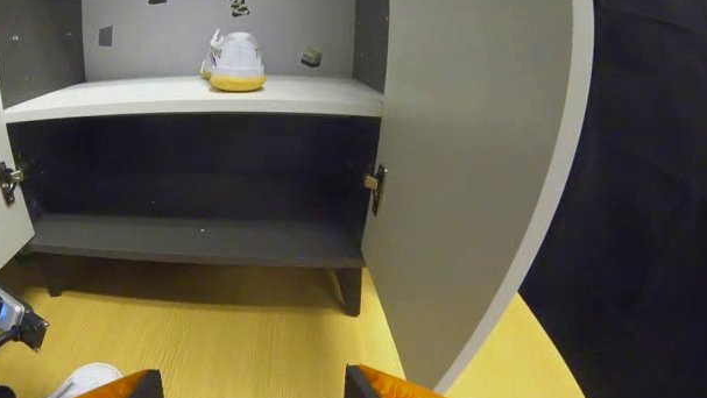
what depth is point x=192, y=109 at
about 34.5 cm
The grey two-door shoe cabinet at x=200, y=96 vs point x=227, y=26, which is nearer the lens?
the grey two-door shoe cabinet at x=200, y=96
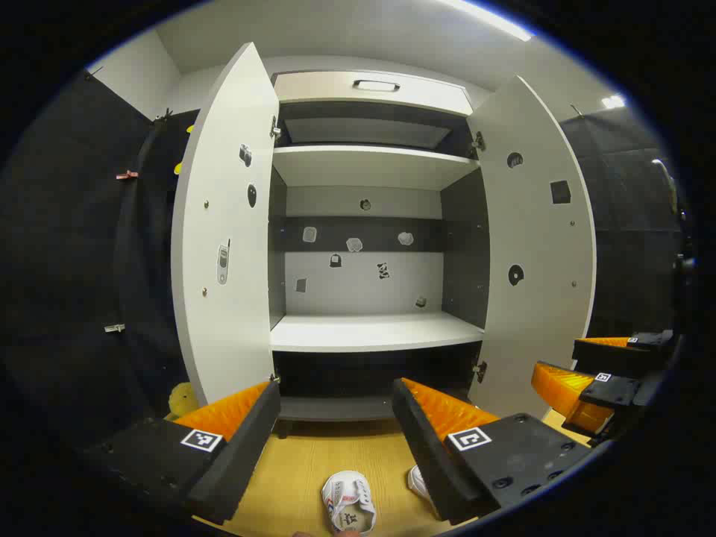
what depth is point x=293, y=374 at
about 58.3 cm
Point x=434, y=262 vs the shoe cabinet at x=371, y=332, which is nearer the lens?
the shoe cabinet at x=371, y=332
